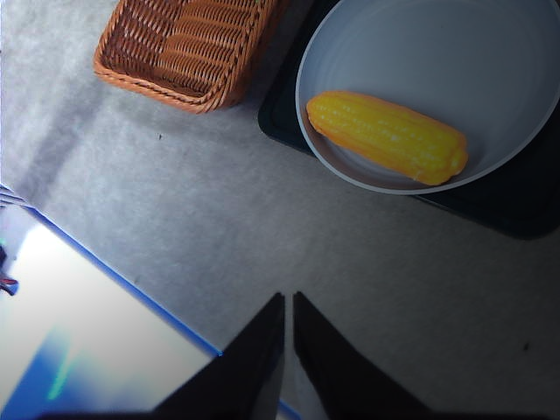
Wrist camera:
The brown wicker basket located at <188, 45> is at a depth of 44.7cm.
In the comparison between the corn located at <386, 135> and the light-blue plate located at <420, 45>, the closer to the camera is the corn.
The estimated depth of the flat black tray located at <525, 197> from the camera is 27.9cm.
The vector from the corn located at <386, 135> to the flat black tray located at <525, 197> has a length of 10.5cm.
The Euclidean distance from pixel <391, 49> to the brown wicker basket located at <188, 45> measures 23.1cm.
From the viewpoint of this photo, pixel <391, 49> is 34.5cm away.
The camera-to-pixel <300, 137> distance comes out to 36.2cm.
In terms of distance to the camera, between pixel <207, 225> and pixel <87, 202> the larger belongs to pixel <87, 202>.
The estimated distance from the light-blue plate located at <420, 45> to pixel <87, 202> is 39.6cm.
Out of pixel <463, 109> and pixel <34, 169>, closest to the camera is pixel <463, 109>.
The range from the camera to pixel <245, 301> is 35.2cm.
